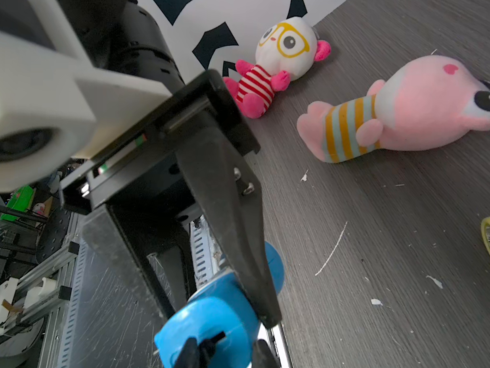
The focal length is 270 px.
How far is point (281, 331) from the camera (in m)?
0.34
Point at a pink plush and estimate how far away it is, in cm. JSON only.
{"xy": [416, 111], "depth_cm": 28.0}
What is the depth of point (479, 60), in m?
0.34
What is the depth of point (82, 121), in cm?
7.8
